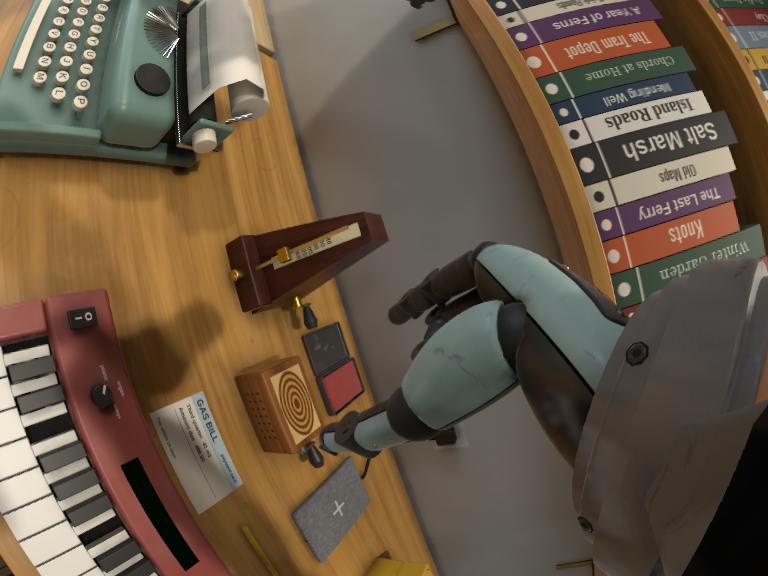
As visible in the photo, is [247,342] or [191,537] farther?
[247,342]

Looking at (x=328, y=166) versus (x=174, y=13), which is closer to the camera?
(x=174, y=13)

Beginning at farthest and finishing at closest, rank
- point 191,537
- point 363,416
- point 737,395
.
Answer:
1. point 191,537
2. point 363,416
3. point 737,395

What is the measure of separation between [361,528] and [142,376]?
456mm

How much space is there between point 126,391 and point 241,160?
0.409 metres

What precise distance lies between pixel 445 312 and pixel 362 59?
661 millimetres

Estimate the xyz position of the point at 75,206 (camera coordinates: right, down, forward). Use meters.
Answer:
(-0.325, -0.086, 0.227)

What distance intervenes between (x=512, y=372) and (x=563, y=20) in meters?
0.429

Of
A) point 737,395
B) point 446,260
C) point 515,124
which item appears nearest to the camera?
point 737,395

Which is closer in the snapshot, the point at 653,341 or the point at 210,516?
the point at 653,341

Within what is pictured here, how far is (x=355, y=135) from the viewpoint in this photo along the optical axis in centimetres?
60.5

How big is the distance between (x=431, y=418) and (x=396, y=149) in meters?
0.575

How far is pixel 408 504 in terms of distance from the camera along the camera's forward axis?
638 millimetres

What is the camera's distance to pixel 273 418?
0.351 metres

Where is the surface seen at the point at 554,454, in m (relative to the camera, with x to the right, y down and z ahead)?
(0.332, 0.324, 0.518)

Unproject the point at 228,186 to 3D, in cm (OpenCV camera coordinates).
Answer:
(-23.9, -15.6, 44.7)

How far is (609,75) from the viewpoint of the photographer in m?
0.250

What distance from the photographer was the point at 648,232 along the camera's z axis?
26.3cm

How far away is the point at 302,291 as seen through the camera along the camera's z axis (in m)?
0.459

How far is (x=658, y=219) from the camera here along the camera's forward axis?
255 millimetres

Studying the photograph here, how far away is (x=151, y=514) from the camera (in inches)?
7.19

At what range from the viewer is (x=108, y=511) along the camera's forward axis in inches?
6.10

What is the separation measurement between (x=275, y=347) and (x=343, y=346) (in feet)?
0.564
